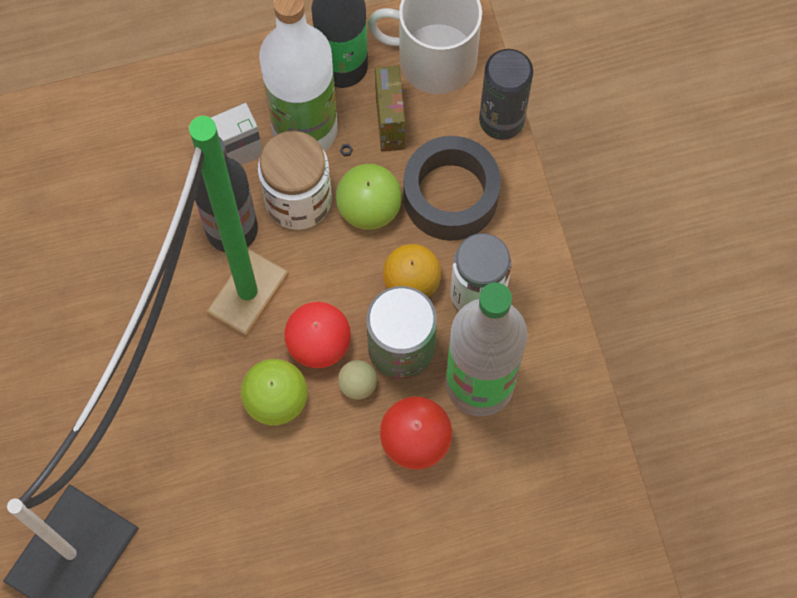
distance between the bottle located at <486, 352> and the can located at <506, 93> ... 0.3 m
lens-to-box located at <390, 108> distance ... 1.8 m
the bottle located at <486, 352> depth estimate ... 1.6 m
